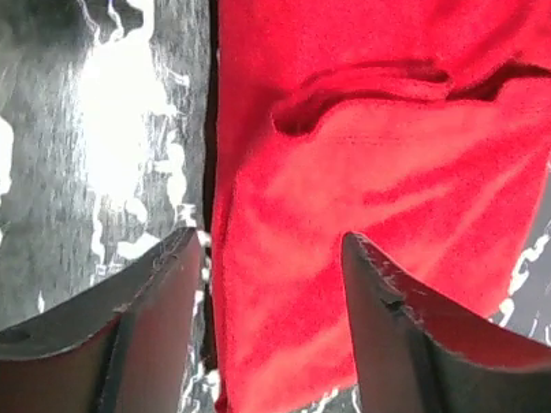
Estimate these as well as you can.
How far is the spot at x=175, y=179 from where the picture was taken in cm? A rough figure will do. Leave out the unit. -> 24
Can you measure the spot at x=332, y=77 to the spot at x=305, y=148 in cm? A rough figure will do. Leave out the unit. -> 3
I'd like the distance from the camera to the spot at x=332, y=77. Use cm. A rough figure will do. Leave out the unit. -> 22
